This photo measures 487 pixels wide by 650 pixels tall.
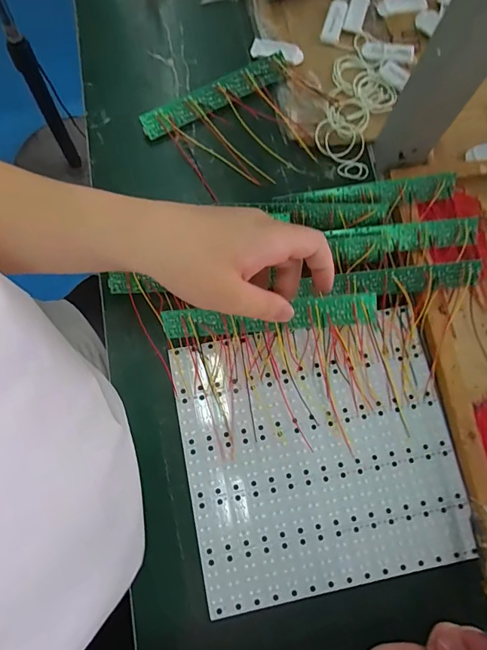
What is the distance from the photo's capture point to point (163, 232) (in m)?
0.300

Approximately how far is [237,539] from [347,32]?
1.790ft

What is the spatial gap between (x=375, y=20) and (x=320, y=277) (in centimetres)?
36.2

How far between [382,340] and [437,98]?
21.4cm

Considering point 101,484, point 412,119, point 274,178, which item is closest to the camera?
point 101,484

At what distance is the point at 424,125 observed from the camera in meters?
0.381

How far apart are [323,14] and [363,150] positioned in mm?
176

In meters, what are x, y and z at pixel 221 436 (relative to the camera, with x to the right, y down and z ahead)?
(-0.020, 0.101, 0.383)

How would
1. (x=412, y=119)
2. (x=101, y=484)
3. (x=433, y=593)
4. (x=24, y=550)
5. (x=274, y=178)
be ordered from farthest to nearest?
(x=274, y=178)
(x=412, y=119)
(x=433, y=593)
(x=101, y=484)
(x=24, y=550)

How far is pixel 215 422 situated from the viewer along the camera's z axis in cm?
38.5

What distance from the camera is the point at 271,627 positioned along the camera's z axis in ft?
1.107

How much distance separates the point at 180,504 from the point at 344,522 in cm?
14.5

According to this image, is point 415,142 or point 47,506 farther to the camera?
point 415,142

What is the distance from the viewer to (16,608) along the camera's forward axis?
224 mm

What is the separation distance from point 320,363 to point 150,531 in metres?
0.216

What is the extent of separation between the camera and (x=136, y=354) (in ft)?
1.323

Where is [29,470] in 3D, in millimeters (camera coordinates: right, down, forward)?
(-130, 89, 256)

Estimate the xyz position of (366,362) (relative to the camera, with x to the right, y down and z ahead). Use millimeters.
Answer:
(116, 35, 400)

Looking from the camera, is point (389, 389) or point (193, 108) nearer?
point (389, 389)

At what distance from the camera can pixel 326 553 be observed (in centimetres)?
36.1

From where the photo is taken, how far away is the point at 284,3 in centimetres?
48.8

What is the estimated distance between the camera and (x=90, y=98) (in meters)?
0.464

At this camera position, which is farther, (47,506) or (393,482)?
(393,482)
